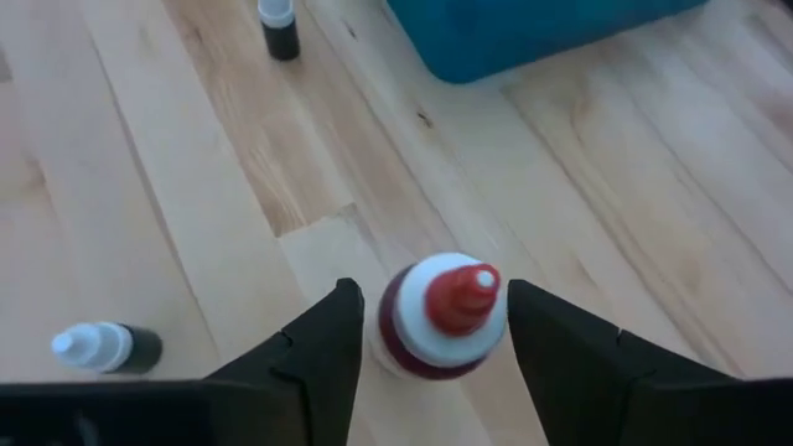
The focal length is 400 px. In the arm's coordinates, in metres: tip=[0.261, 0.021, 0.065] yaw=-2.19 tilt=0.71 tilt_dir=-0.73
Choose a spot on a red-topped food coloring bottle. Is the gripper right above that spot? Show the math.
Red-topped food coloring bottle: pixel (442, 315)
Going straight down, the gripper lands at: (436, 293)
Error right in the image ≈ -0.003 m
Error up in the image ≈ -0.008 m
Image right, in the arm's axes = (cos(yaw), sin(yaw)) = (cos(-2.19), sin(-2.19)) = (-0.580, -0.814)
Image up, in the arm's axes = (-sin(yaw), cos(yaw)) = (0.814, -0.580)
Move = error right × image right + error up × image up = -0.003 × (-0.580, -0.814) + (-0.008) × (0.814, -0.580) = (-0.005, 0.007) m
New position = tip + move = (0.261, 0.021) + (-0.005, 0.007) = (0.256, 0.028) m
Distance to move = √((-0.005)² + 0.007²) = 0.009 m
Lined up (within 0.02 m)? 0.009 < 0.02, so yes
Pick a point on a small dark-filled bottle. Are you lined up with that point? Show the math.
Small dark-filled bottle: pixel (110, 349)
Going straight down, the gripper lands at: (436, 293)
Error right in the image ≈ -0.109 m
Error up in the image ≈ -0.014 m
Image right, in the arm's axes = (cos(yaw), sin(yaw)) = (cos(-2.19), sin(-2.19)) = (-0.580, -0.814)
Image up, in the arm's axes = (-sin(yaw), cos(yaw)) = (0.814, -0.580)
Move = error right × image right + error up × image up = -0.109 × (-0.580, -0.814) + (-0.014) × (0.814, -0.580) = (0.052, 0.097) m
New position = tip + move = (0.261, 0.021) + (0.052, 0.097) = (0.313, 0.118) m
Distance to move = √(0.052² + 0.097²) = 0.110 m
Lined up (within 0.02 m)? 0.110 ≥ 0.02, so no
